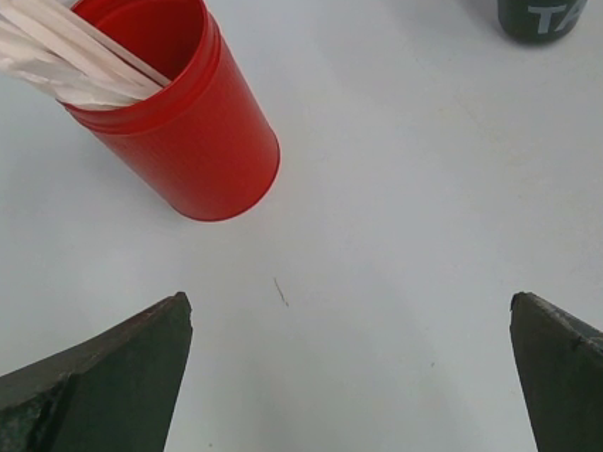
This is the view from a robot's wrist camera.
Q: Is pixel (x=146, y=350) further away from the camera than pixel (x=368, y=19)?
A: no
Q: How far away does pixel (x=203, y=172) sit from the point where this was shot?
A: 0.394 m
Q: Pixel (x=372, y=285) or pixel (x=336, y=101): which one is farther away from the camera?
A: pixel (x=336, y=101)
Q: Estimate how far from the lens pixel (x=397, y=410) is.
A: 0.368 m
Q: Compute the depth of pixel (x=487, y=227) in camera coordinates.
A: 0.402 m
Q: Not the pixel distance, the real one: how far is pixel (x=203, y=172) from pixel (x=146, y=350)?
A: 0.282 m
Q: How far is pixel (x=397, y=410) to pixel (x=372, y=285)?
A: 0.091 m
